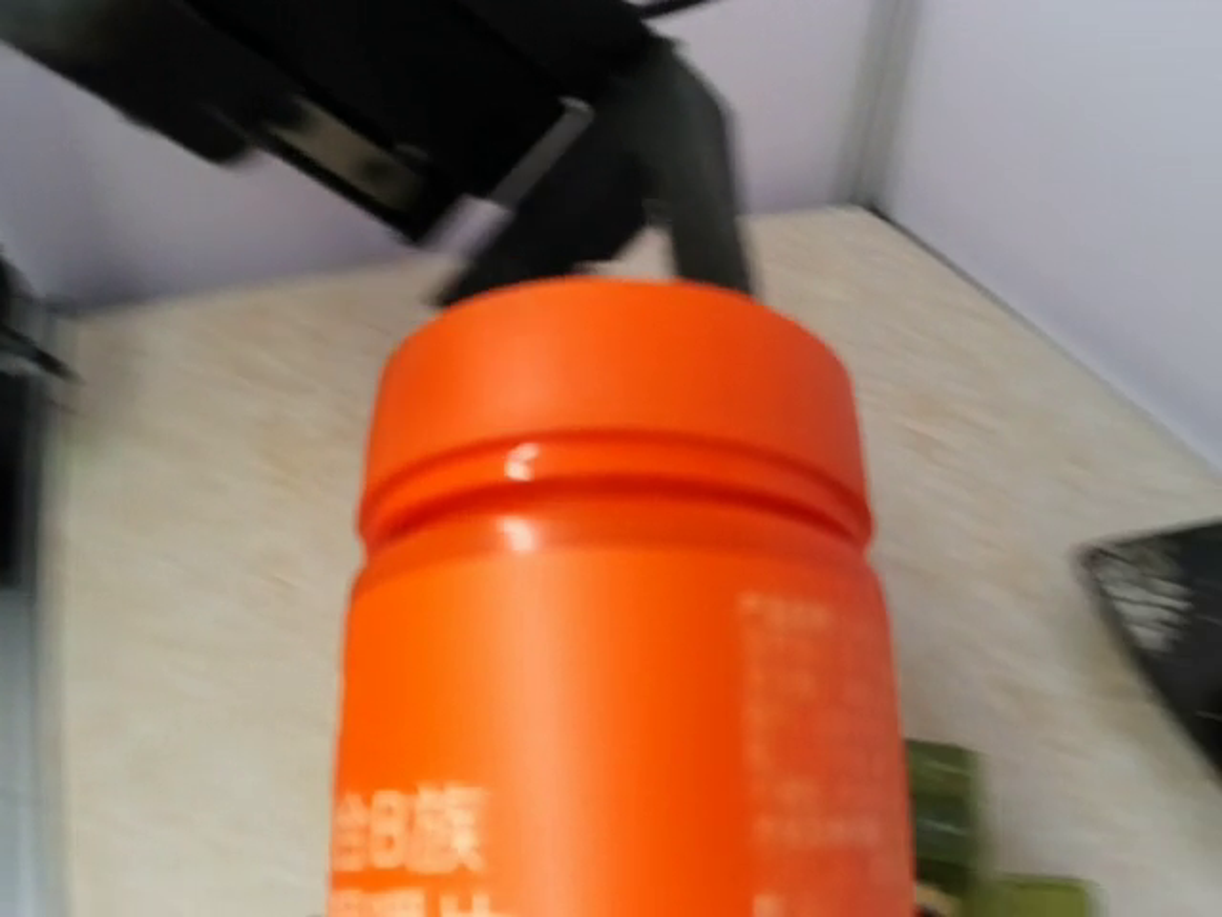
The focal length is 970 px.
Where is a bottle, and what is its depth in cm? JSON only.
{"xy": [621, 677], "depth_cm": 6.5}
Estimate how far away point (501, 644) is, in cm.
6.8
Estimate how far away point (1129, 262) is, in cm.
67.7
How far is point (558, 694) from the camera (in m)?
0.065
